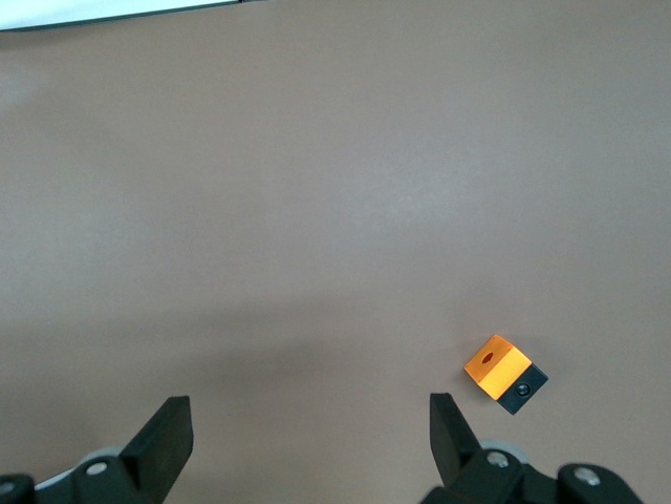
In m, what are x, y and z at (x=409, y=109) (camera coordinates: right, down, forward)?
(0.105, -0.213, 0.599)

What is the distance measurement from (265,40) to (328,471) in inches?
26.25

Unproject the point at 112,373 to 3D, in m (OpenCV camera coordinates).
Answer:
(-0.357, 0.189, 0.638)

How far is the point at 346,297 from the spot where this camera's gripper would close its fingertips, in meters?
0.45

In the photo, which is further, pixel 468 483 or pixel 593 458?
pixel 593 458

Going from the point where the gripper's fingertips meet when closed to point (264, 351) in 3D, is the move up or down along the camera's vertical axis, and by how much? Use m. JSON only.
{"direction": "down", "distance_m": 0.091}

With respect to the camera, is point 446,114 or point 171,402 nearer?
point 171,402

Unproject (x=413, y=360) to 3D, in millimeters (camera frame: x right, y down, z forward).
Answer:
(115, 162, 616)

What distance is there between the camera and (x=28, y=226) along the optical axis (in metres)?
0.63

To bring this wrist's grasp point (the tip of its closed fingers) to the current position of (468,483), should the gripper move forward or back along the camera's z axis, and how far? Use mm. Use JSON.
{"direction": "back", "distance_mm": 66}

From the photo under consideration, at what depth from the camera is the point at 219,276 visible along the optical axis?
2.046 feet

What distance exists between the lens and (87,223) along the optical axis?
62.9cm

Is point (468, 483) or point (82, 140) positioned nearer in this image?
point (468, 483)

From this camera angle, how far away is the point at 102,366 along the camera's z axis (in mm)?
638

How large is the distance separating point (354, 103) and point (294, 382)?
0.43 m

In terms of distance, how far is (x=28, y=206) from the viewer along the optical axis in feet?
2.07

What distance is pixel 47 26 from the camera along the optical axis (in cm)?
61.7

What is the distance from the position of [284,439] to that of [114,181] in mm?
480

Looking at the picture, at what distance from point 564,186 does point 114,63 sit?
703 mm

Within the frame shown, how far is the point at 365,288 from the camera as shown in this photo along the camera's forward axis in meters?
0.61

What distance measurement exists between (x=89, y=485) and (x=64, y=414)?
69.6 cm

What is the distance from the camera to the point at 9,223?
63.5cm

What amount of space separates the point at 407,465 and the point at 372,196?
1.366ft

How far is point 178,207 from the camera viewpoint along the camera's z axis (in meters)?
0.62

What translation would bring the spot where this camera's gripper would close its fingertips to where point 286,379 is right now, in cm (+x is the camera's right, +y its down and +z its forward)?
(-6.9, 13.5, 46.2)

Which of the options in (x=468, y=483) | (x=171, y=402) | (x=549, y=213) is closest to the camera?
(x=468, y=483)

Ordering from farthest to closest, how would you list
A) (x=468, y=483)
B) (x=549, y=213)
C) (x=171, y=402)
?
(x=549, y=213)
(x=171, y=402)
(x=468, y=483)
